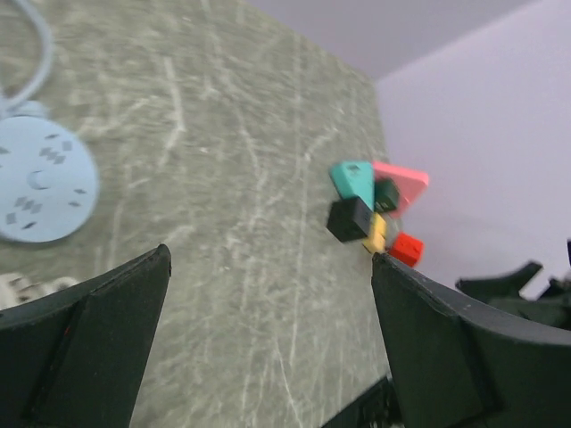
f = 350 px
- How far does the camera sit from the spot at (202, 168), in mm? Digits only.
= 456
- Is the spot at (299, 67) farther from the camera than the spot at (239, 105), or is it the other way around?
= spot at (299, 67)
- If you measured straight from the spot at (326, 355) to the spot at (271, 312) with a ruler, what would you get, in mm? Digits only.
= 142
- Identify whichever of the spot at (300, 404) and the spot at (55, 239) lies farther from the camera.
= spot at (300, 404)
